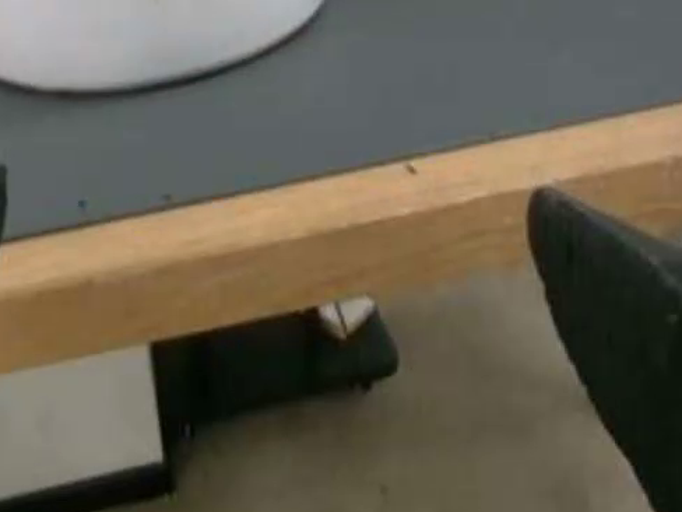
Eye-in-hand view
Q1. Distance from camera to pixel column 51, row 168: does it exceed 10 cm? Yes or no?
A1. Yes.

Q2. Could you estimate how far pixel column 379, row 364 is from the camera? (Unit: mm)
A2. Looks like 1289 mm.

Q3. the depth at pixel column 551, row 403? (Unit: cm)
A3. It's roughly 130.1 cm from the lens.

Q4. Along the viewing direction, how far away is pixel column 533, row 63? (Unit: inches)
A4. It's 11.4 in away.

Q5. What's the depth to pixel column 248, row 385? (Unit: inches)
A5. Its depth is about 48.4 in.

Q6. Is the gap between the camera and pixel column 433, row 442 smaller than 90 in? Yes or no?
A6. Yes.

